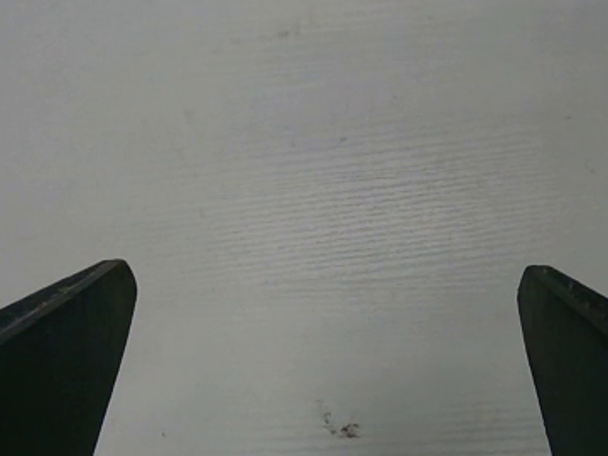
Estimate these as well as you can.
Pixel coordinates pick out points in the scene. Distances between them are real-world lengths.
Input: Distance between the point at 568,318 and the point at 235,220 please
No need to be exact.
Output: 21 cm
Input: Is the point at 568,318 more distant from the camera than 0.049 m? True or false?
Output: true
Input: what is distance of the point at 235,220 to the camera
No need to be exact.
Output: 31 cm
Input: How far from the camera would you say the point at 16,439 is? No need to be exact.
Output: 10 cm
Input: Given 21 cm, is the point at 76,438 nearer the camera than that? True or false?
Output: true
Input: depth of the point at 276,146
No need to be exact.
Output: 31 cm
